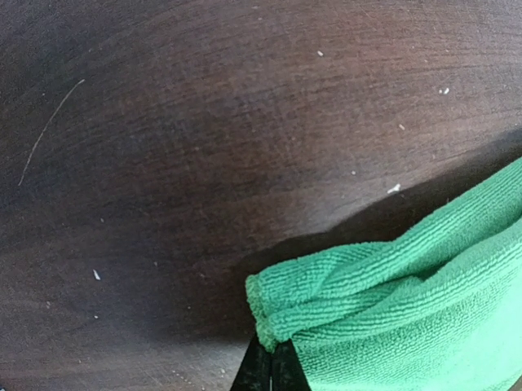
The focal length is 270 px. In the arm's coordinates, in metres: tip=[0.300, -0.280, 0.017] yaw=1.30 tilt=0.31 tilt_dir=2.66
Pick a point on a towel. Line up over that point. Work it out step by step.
Towel: at (418, 311)
Where the gripper would land: (269, 332)
Error right in the image ≈ 0.050 m
Error up in the image ≈ 0.018 m
Image right, in the arm's axes = (cos(yaw), sin(yaw)) = (cos(1.30), sin(1.30)) = (0.267, 0.964)
Image up, in the arm's axes = (-sin(yaw), cos(yaw)) = (-0.964, 0.267)
Move = error right × image right + error up × image up = 0.050 × (0.267, 0.964) + 0.018 × (-0.964, 0.267) = (-0.004, 0.053) m
New position = tip + move = (0.300, -0.280) + (-0.004, 0.053) = (0.296, -0.227) m
Length of the move = √((-0.004)² + 0.053²) = 0.053 m
Lined up before moving (within 0.02 m)? 0.053 ≥ 0.02, so no
